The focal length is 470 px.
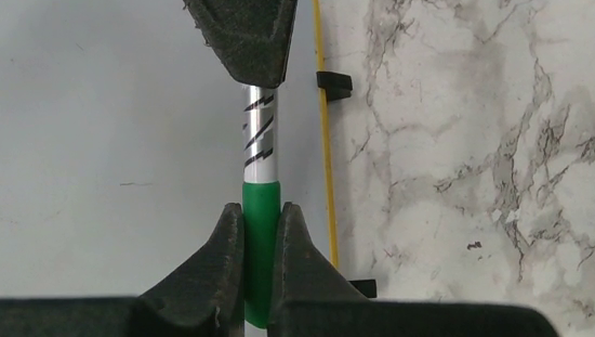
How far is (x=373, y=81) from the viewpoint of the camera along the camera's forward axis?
0.38 m

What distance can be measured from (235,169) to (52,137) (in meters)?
0.11

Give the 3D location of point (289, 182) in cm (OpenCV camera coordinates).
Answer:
(-0.6, 1.0, 32.8)

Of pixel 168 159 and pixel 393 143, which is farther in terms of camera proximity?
pixel 393 143

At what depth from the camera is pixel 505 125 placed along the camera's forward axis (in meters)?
0.34

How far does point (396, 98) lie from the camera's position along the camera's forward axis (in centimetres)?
37.3

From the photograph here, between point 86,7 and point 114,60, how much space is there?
3.7 centimetres

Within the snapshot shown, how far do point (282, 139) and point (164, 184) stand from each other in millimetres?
94

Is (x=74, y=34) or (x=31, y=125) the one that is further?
(x=74, y=34)

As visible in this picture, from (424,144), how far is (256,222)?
25.4 cm

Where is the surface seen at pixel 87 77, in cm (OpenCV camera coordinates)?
(-12.3, -5.3, 26.8)

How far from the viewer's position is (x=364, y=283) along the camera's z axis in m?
0.33

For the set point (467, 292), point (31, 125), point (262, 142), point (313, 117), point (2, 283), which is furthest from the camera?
point (313, 117)

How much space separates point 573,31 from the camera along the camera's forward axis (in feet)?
1.10

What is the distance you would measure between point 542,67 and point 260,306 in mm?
304

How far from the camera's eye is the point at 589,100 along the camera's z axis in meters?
0.32

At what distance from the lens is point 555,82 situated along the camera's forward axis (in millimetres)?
334

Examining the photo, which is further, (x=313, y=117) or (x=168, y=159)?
(x=313, y=117)

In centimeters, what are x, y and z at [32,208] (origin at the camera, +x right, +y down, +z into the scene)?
(-13.5, 2.0, 23.6)

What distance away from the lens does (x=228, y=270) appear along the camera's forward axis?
9.5 centimetres

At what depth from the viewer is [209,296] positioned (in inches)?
3.21

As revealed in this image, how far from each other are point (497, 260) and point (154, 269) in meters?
0.22

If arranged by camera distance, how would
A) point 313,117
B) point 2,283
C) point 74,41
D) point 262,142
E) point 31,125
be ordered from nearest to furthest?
point 262,142
point 2,283
point 31,125
point 74,41
point 313,117
